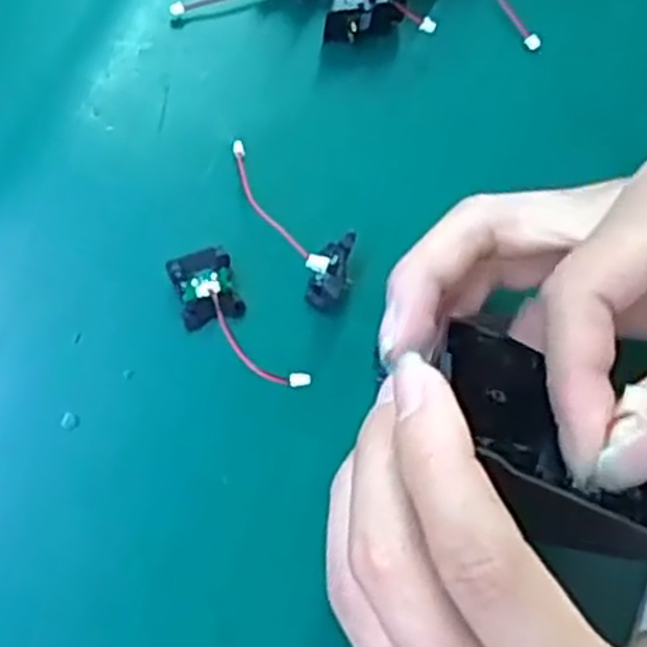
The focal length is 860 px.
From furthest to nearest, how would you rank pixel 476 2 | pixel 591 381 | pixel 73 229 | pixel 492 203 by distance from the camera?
pixel 476 2 > pixel 73 229 > pixel 492 203 > pixel 591 381

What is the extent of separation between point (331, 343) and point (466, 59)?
4.90 inches

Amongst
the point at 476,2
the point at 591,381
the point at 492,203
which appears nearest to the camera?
the point at 591,381

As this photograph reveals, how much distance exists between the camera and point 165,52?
31.2 centimetres

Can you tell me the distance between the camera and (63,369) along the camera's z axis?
275mm

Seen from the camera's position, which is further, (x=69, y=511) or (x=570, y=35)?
(x=570, y=35)

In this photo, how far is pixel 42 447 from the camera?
0.877 feet

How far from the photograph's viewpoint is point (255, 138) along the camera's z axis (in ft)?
0.998

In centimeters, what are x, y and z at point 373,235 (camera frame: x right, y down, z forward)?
(1.6, -3.1, 30.0)

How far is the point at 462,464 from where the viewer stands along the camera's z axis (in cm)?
19.7

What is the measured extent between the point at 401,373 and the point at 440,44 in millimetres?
169

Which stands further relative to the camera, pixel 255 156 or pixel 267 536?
pixel 255 156

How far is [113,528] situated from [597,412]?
0.462 feet

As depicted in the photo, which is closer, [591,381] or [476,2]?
[591,381]

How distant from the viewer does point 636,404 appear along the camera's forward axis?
0.228m

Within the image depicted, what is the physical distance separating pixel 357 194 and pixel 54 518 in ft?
0.485

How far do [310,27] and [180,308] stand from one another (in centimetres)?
12.2

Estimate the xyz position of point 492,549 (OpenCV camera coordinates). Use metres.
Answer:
(0.033, 0.045, 0.189)

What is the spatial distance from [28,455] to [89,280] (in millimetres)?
60

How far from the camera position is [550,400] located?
0.236 meters

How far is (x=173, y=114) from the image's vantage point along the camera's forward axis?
1.001ft

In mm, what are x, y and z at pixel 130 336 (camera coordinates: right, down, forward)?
(-64, 4, 282)

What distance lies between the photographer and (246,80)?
0.312m
